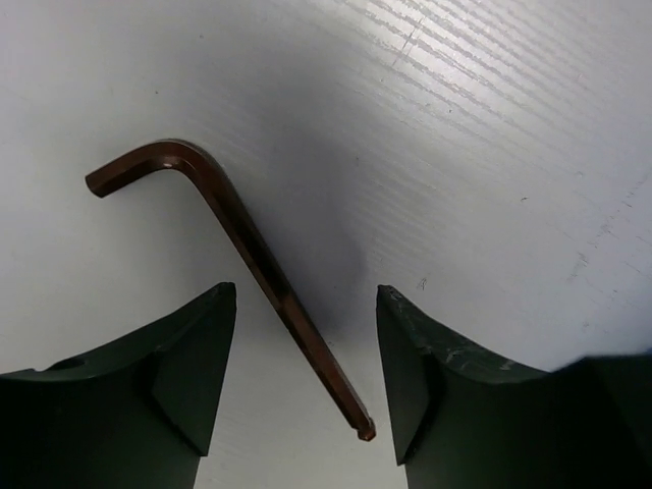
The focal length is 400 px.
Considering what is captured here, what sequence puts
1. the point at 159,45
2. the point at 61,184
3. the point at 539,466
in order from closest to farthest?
1. the point at 539,466
2. the point at 159,45
3. the point at 61,184

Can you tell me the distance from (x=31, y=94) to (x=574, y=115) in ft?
0.627

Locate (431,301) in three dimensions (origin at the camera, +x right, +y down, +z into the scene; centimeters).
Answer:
(4.9, 2.3, 17.4)

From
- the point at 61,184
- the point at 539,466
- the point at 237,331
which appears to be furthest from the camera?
the point at 237,331

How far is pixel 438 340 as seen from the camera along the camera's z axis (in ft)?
0.297

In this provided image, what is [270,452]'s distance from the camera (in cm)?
22.5

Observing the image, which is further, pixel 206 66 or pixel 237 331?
pixel 237 331

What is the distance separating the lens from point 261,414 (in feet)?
0.692

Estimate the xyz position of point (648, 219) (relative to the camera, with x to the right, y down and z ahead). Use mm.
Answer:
(128, -11, 154)

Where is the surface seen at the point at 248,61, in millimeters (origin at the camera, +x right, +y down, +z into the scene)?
(-24, -63, 133)

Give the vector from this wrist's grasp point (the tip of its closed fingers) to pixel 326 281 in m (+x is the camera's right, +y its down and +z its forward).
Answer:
(0.009, -0.002, 0.022)

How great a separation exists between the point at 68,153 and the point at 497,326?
7.55 inches

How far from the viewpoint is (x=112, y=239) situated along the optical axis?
0.166 meters

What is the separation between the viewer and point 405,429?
96mm

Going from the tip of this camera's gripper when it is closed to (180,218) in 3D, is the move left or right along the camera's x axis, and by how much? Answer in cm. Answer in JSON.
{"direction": "left", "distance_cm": 5.0}

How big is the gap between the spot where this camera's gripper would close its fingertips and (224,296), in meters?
0.031

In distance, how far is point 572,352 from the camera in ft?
0.606

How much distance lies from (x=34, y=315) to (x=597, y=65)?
0.251 meters

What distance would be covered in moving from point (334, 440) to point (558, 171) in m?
0.171

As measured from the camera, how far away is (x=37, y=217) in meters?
0.163

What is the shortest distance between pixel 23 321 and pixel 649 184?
27.4cm

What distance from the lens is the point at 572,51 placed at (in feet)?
0.421

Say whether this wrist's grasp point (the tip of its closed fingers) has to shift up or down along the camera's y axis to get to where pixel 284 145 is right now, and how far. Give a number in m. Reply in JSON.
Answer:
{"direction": "up", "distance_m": 0.054}

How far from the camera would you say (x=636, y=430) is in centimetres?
3.1

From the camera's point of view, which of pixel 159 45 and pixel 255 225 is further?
pixel 255 225

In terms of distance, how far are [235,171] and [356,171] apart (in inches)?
1.78

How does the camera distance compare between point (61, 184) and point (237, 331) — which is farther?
point (237, 331)
